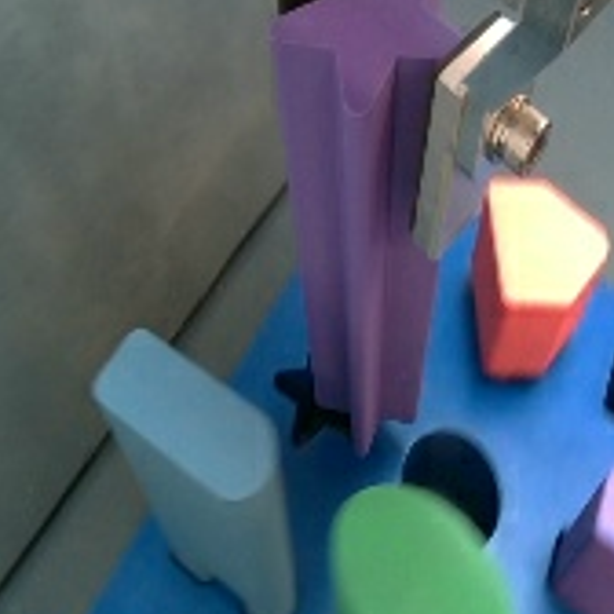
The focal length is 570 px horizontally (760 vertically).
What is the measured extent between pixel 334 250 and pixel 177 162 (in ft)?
0.701

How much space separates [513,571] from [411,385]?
78 mm

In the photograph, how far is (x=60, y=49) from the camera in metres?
0.304

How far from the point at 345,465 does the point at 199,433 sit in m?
0.114

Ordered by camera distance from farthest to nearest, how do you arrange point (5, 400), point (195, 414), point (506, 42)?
point (5, 400)
point (195, 414)
point (506, 42)

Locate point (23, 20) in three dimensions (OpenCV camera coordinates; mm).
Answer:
(-146, -111, 294)

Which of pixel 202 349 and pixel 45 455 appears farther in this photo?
pixel 202 349

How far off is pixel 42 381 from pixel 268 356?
4.59 inches

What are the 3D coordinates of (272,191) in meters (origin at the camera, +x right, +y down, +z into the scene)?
(-0.023, -0.059, 0.385)

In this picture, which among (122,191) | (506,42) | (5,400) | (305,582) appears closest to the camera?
(506,42)

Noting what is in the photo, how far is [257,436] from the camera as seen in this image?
5.94 inches

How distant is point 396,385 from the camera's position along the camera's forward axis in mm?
208

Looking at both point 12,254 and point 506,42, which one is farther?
point 12,254

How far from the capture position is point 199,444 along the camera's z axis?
0.151 meters

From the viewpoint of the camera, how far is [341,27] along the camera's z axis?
119 millimetres

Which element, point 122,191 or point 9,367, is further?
point 122,191

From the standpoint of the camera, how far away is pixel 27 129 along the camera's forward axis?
0.294 meters

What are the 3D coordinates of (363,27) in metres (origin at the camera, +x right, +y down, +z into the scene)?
(0.012, -0.044, 0.118)

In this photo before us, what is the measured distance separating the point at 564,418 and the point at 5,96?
0.296 metres

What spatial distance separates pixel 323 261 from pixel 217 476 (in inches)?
2.01

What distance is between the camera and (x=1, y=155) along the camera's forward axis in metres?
0.287

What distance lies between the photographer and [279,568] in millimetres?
188

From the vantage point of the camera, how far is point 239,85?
37.0 cm
